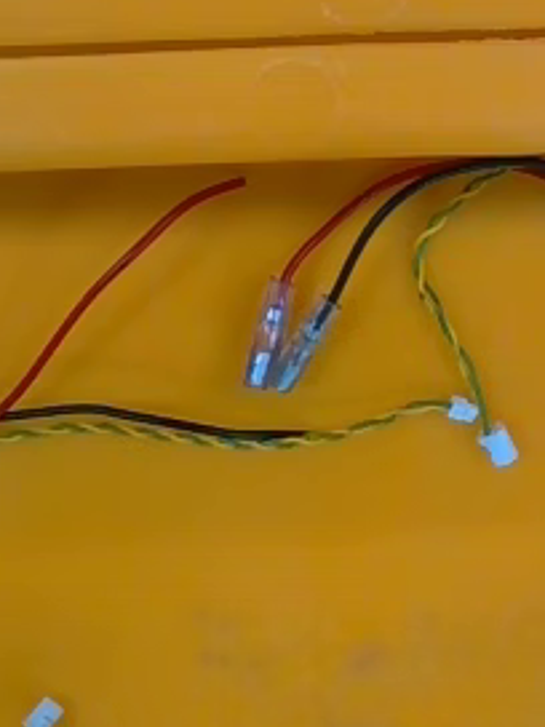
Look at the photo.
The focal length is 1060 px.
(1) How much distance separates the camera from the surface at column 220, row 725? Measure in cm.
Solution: Roughly 24.2 cm from the viewpoint.
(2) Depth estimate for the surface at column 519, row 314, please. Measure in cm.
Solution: That's 21.7 cm.
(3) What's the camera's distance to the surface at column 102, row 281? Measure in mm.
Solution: 216 mm from the camera.
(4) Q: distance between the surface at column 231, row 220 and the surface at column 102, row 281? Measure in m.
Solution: My estimate is 0.029 m.
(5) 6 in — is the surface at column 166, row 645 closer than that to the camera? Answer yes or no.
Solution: no
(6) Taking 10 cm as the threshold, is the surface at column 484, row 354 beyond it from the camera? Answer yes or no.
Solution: yes
